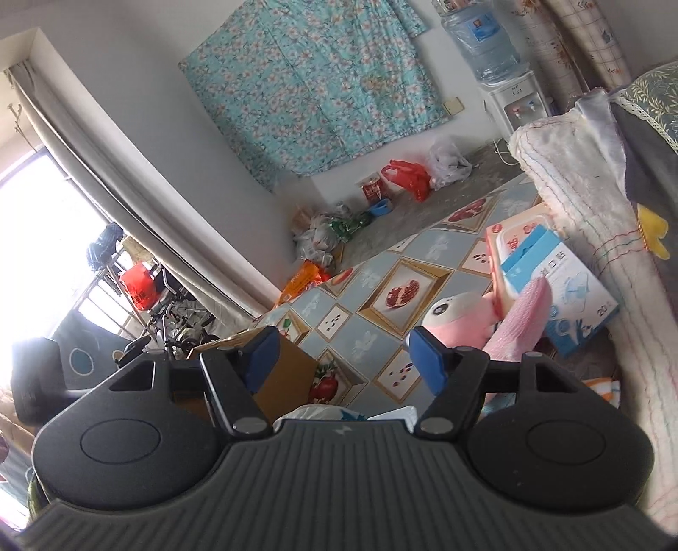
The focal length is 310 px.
1. Is the point at (x=220, y=238) in front of the pink plush toy, as seen from the camera? True or false?
False
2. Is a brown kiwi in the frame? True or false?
False
3. Camera distance of the boxes located at (x=564, y=293)? Round it.
25 centimetres
